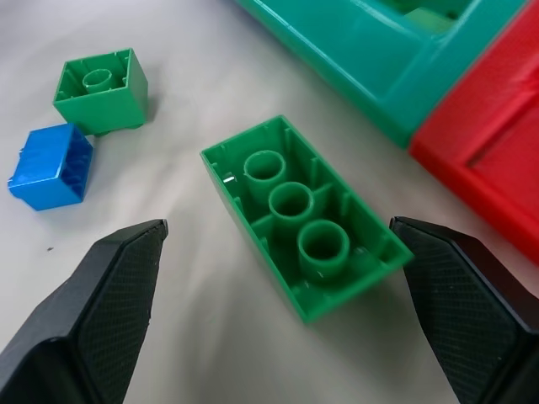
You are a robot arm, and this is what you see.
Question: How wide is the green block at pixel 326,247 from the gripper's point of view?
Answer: 2.9cm

